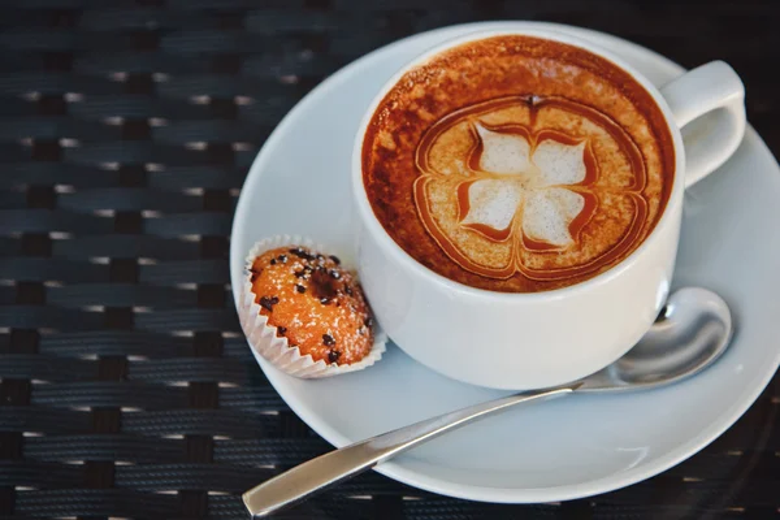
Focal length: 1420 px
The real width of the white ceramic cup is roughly 9 cm.
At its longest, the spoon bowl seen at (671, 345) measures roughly 5 cm.
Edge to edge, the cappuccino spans 9 cm.
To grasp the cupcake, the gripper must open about 4 cm.
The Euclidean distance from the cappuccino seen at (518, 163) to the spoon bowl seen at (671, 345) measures 7 cm.
